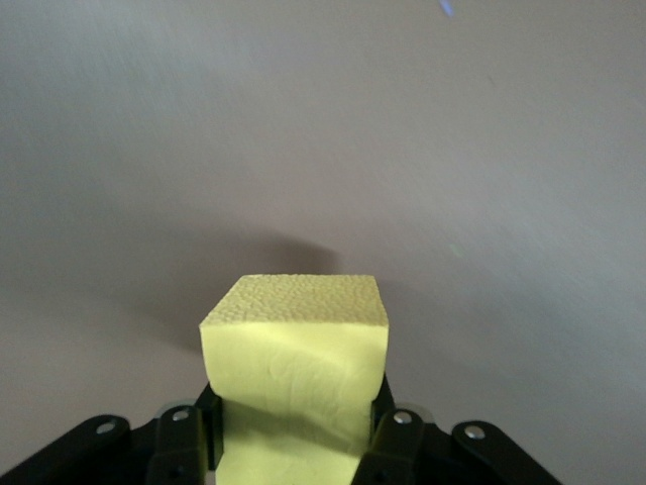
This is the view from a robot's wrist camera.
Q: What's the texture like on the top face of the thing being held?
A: It's bumpy and pebbled.
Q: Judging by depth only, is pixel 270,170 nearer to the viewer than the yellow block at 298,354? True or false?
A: False.
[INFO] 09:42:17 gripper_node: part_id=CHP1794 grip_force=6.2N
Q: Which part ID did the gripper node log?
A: CHP1794
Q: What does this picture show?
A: A black two-fingered gripper is holding a pale yellow foam-like block in front of a plain grey surface.
